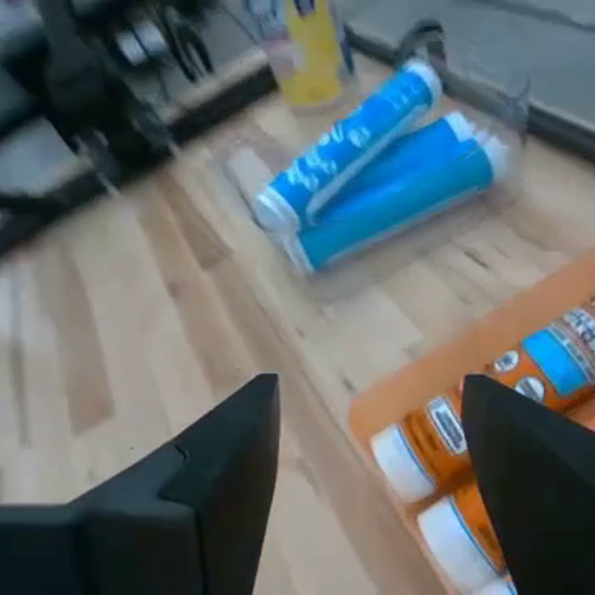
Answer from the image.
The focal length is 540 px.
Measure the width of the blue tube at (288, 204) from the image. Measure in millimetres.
45 millimeters

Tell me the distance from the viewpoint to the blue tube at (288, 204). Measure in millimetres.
462 millimeters

